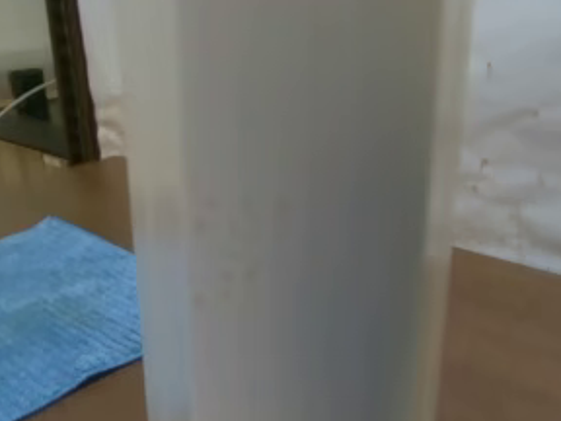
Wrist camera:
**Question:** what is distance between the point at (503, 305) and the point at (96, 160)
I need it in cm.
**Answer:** Estimated: 62.5 cm.

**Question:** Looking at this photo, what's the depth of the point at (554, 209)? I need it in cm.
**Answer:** It's 48.3 cm away.

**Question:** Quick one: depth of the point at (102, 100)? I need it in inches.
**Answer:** 36.9 in, roughly.

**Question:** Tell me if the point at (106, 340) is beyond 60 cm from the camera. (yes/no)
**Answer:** no

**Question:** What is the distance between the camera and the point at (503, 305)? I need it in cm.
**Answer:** About 45.2 cm.

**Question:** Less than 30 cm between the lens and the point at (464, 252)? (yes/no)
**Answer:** no

